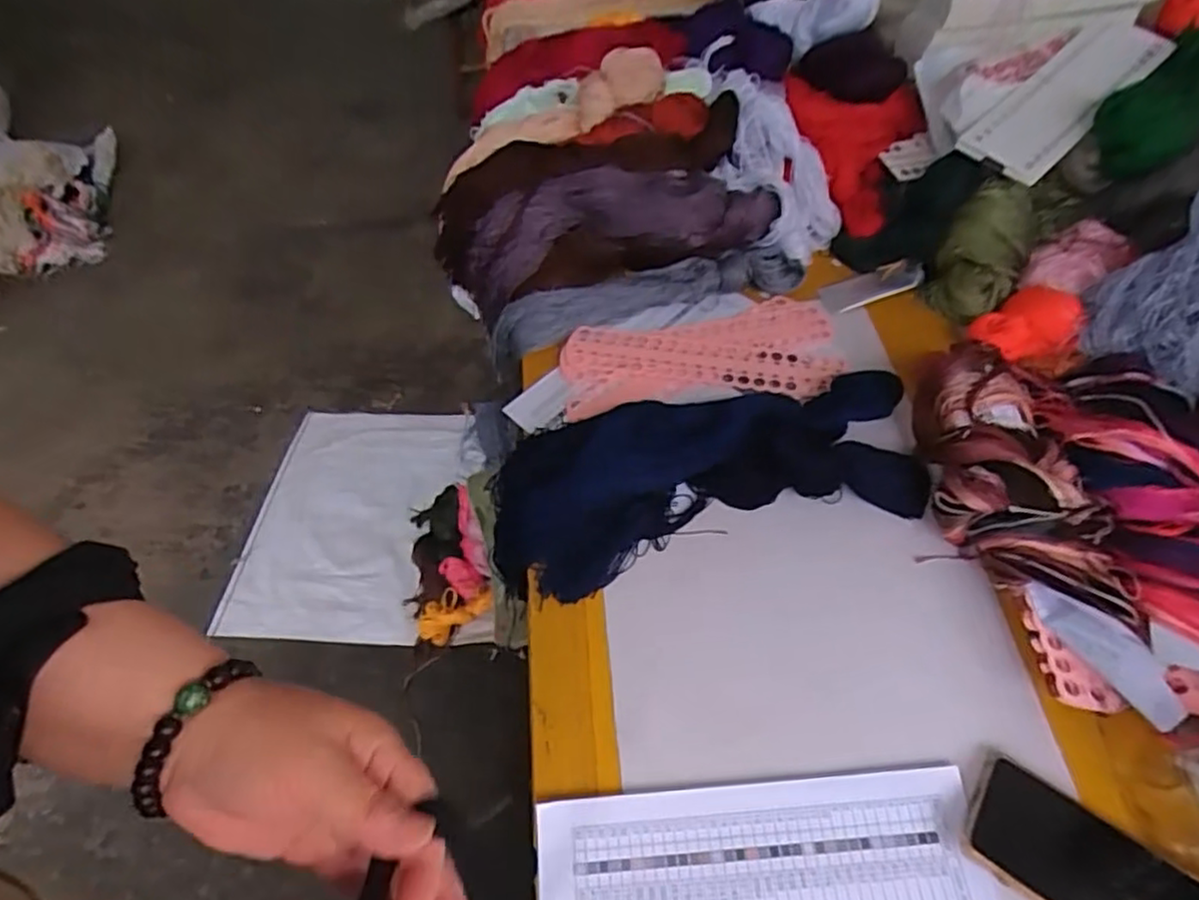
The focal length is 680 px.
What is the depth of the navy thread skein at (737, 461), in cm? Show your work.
Edge pixels: (493, 559), (918, 458)
Real span ≈ 38.5 cm
Span in the image = √((918 - 493)² + (559 - 458)²) = 437 px
Depth = focal length × real span / span in the image = 680 × 38.5 / 437 = 59.9 cm
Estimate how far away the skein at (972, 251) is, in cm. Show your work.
Edge pixels: (1022, 184), (949, 320)
Real span ≈ 16.5 cm
Span in the image = √((1022 - 949)² + (320 - 184)²) = 154 px
Depth = focal length × real span / span in the image = 680 × 16.5 / 154 = 72.9 cm
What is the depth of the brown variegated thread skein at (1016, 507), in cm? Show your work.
Edge pixels: (951, 349), (1146, 638)
Real span ≈ 28.5 cm
Span in the image = √((1146 - 951)² + (638 - 349)²) = 349 px
Depth = focal length × real span / span in the image = 680 × 28.5 / 349 = 55.5 cm
